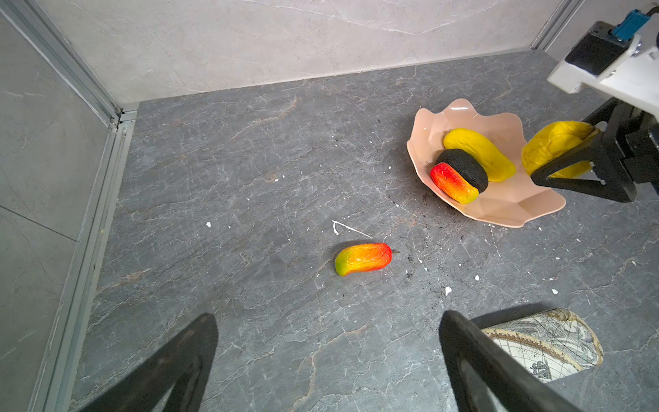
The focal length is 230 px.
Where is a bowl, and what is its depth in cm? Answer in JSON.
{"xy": [513, 202], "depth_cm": 40.1}
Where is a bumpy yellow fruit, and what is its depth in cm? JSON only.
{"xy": [463, 139], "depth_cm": 40.8}
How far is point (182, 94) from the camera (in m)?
0.54
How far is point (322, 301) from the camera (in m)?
0.32
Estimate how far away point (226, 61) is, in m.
0.51
